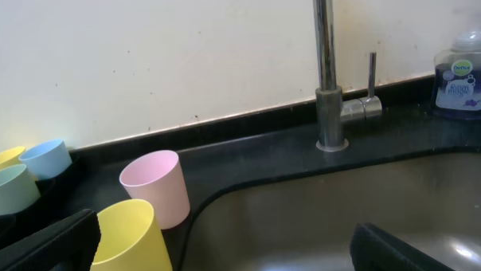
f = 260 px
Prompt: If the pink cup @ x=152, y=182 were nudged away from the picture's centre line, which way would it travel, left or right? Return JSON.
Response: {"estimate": "left"}

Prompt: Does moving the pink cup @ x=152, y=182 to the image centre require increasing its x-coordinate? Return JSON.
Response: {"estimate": "yes"}

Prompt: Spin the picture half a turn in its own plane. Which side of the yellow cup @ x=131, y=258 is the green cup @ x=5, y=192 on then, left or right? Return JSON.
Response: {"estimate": "right"}

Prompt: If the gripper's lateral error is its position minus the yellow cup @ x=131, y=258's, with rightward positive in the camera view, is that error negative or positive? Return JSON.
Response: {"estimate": "positive"}

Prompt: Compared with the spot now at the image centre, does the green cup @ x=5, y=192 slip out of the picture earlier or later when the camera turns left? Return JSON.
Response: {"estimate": "later"}

